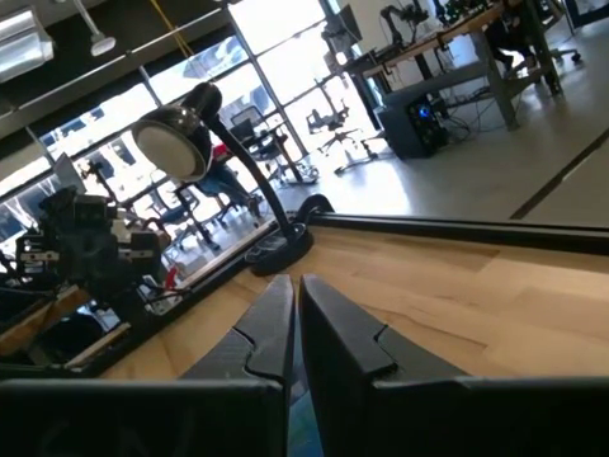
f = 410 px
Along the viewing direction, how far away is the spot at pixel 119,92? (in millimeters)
3782mm
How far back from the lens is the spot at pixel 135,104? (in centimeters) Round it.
384cm
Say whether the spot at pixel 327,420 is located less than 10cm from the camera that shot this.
yes
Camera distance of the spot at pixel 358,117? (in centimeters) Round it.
447cm
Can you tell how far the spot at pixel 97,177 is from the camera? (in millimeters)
3753mm
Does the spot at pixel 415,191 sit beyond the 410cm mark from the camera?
no
